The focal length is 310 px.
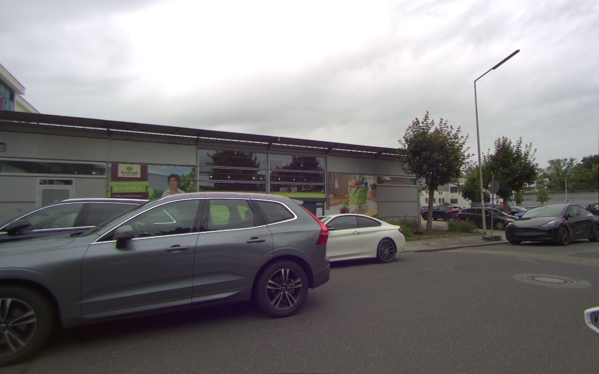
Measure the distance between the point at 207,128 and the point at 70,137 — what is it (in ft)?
18.5

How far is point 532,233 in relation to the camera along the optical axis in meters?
12.1

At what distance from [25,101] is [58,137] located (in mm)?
39376

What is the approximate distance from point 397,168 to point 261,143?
9.94 metres

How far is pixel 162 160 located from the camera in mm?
14630

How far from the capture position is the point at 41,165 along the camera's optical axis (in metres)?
12.6

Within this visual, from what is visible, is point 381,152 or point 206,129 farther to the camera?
point 381,152

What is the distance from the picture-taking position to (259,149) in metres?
16.7

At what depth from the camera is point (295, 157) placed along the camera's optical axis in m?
21.3

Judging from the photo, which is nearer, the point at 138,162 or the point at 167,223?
the point at 167,223

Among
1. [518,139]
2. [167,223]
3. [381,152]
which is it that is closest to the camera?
[167,223]

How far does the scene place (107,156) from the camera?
13658mm

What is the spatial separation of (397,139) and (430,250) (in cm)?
868

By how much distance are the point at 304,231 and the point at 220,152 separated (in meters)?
15.9

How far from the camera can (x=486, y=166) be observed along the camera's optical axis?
23.8m

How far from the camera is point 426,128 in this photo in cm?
1833

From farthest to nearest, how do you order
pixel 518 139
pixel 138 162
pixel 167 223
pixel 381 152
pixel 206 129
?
pixel 518 139, pixel 381 152, pixel 206 129, pixel 138 162, pixel 167 223

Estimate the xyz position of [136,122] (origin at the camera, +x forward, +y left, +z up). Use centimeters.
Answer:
(1396, 750, 293)

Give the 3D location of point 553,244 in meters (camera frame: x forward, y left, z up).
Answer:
(10.95, -8.98, -1.90)

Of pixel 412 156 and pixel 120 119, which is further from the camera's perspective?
pixel 412 156

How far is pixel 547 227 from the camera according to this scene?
1176 cm

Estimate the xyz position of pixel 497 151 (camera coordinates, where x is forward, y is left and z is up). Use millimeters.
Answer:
(23101, -14716, 2771)

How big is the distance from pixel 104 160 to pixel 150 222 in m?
12.2
